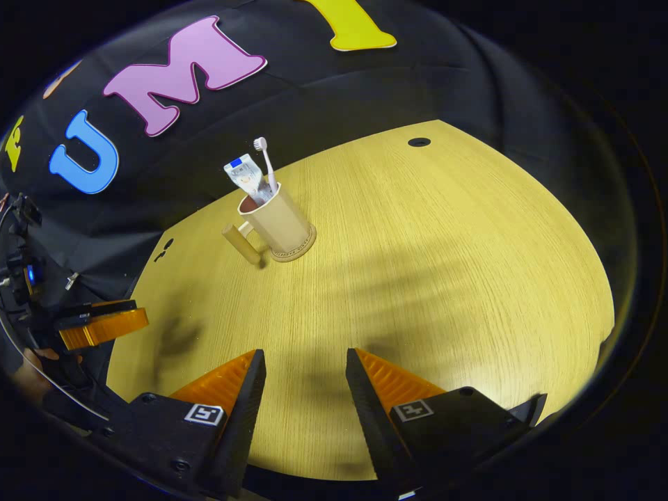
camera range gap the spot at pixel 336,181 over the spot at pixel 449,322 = 244 mm
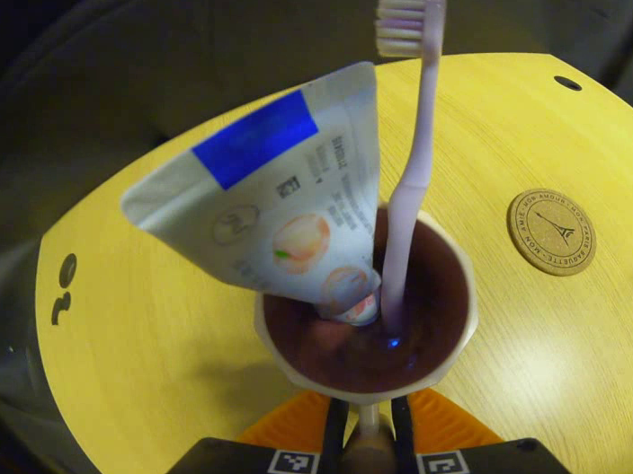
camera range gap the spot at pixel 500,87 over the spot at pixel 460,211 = 73 mm
